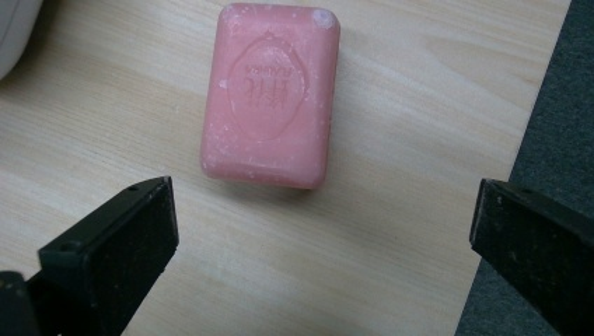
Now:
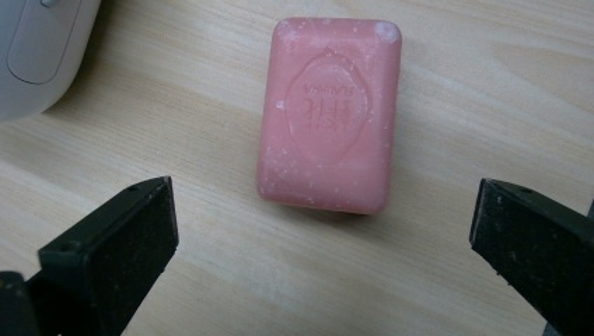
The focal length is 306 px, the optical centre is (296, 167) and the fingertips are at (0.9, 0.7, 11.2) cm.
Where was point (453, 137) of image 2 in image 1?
[389, 121]
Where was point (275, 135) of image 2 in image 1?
[217, 112]
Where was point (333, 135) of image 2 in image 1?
[272, 112]
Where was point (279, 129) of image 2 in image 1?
[221, 107]
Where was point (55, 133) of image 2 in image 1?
out of view
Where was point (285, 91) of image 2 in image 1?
[227, 71]
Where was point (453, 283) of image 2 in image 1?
[389, 256]
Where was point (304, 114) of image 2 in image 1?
[245, 92]
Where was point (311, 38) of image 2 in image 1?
[253, 22]
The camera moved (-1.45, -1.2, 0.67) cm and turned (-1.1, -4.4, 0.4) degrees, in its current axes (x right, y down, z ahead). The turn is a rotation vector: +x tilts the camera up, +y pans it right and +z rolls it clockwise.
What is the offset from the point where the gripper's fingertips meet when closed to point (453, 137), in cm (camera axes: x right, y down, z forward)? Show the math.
Match in image 1: (389, 121)
Lens distortion: small
With the camera's turn undone = (389, 121) rotated by (1.1, 4.4, -0.4) degrees = (415, 113)
Shift in x = 415 − 453 = -38 px
Pixels from centre = 415 − 296 = 119 px
Depth = (focal length × move right − pixels from centre × move ahead) ÷ shift = (306 × (-1.45) − 119 × 0.67) ÷ (-38) = (-443.7 − 79.73) ÷ (-38) = -523.43 ÷ (-38) = 13.8 cm
Right of the camera = (x − centre x) × depth ÷ focal length = (453 − 296) × 13.8 ÷ 306 = 7.1 cm
Down from the camera = (y − centre y) × depth ÷ focal length = (137 − 167) × 13.8 ÷ 306 = -1.4 cm
From the fingertips = (right, down, depth) − fingertips = (7.1, -1.4, 13.8) − (0.9, 0.7, 11.2) = (6.2, -2.1, 2.6) cm
Between the fingers? no
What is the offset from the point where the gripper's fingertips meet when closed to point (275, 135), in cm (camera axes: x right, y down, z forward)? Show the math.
Match in image 1: (217, 112)
Lens distortion: small
With the camera's turn undone = (217, 112) rotated by (1.1, 4.4, -0.4) degrees = (241, 107)
Shift in x = 241 − 275 = -34 px
Pixels from centre = 241 − 296 = -55 px
Depth = (focal length × move right − pixels from centre × move ahead) ÷ shift = (306 × (-1.45) − (-55) × 0.67) ÷ (-34) = (-443.7 − (-36.85)) ÷ (-34) = -406.85 ÷ (-34) = 12.0 cm
Right of the camera = (x − centre x) × depth ÷ focal length = (275 − 296) × 12.0 ÷ 306 = -0.8 cm
Down from the camera = (y − centre y) × depth ÷ focal length = (135 − 167) × 12.0 ÷ 306 = -1.3 cm
From the fingertips = (right, down, depth) − fingertips = (-0.8, -1.3, 12.0) − (0.9, 0.7, 11.2) = (-1.7, -2.0, 0.8) cm
Between the fingers? maybe
